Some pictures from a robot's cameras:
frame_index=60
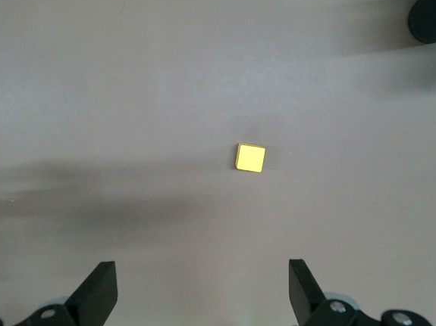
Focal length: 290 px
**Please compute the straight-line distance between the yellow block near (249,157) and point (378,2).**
They're about 41.0 centimeters apart.

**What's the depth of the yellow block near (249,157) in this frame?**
It's 58.9 centimeters away.

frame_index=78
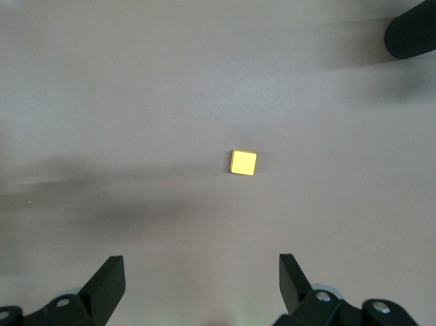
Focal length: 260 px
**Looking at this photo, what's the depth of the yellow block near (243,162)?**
59.0 centimeters, roughly.

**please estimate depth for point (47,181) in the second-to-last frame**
Approximately 64.3 centimeters.

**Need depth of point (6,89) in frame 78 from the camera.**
I'd say 59.8 centimeters.

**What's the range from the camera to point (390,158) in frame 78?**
About 64.0 centimeters.

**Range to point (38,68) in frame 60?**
60.2 centimeters, roughly.

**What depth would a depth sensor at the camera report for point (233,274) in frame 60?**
Point (233,274) in frame 60 sits about 68.2 centimeters away.

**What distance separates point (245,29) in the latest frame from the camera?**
Close to 58.8 centimeters.

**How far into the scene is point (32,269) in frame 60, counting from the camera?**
About 67.8 centimeters from the camera.

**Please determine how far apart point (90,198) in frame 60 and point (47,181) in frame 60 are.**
9.9 centimeters or so.

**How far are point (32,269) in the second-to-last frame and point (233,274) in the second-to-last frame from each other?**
Around 46.1 centimeters.

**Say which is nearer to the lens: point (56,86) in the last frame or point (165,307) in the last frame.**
Point (56,86) in the last frame is in front.

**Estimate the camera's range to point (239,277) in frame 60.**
68.4 centimeters.

